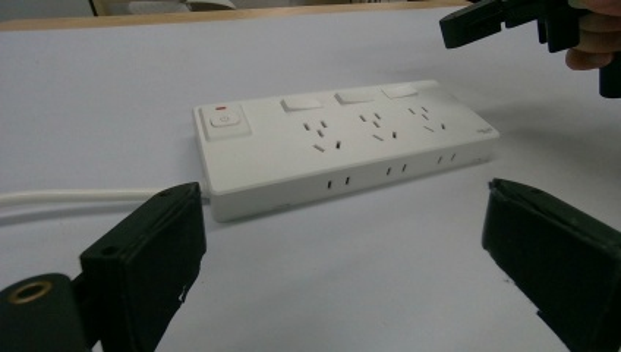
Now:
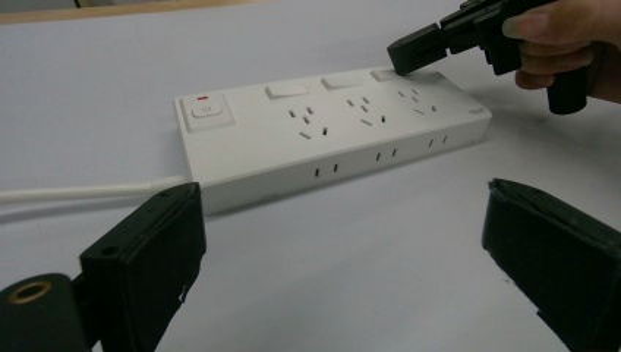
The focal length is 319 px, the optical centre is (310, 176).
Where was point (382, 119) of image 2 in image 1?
[394, 135]
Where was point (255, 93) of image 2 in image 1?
[271, 105]
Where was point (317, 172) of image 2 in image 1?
[329, 184]
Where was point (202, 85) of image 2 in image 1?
[220, 95]
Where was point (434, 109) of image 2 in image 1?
[443, 127]
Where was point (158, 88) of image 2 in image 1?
[177, 97]
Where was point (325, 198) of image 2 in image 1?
[336, 210]
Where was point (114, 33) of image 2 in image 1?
[137, 42]
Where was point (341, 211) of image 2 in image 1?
[351, 223]
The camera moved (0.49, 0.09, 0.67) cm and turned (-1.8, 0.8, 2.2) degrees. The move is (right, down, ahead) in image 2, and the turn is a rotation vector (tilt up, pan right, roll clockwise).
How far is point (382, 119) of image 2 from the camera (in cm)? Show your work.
Match in image 1: (394, 135)
Lens distortion: small
Corrected for the turn = (394, 135) rotated by (1.8, -0.8, -2.2) degrees = (388, 122)
Shift in x = 388 − 382 = 6 px, too small to triangulate
Depth by eye ≈ 22.0 cm
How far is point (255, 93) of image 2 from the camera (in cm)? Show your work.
Match in image 1: (271, 105)
Lens distortion: small
Corrected for the turn = (271, 105) rotated by (1.8, -0.8, -2.2) degrees = (263, 96)
Shift in x = 263 − 255 = 8 px, too small to triangulate
Depth by eye ≈ 22.4 cm
